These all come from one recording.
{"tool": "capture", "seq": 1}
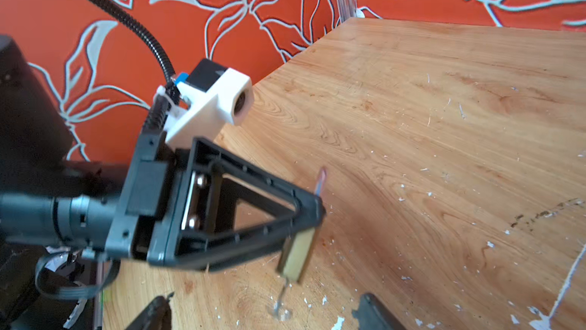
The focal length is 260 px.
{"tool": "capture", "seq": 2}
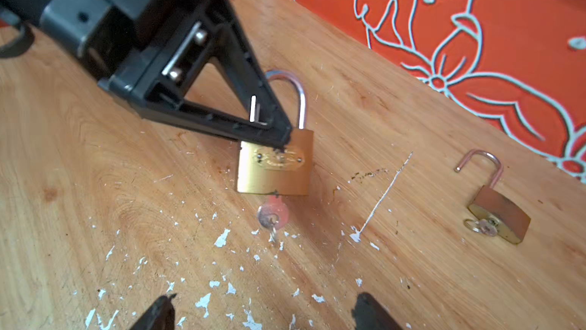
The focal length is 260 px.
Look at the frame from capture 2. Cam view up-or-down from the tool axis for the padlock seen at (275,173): up
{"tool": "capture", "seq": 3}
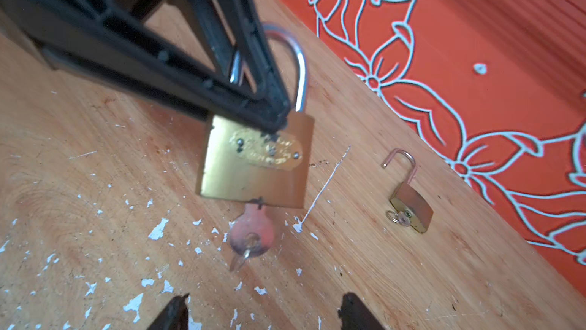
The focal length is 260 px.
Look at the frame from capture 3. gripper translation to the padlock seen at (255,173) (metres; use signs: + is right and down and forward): (-0.002, -0.039, 0.025)
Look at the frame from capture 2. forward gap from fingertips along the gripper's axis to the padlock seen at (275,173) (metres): 0.070
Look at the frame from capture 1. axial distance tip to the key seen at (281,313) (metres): 0.098
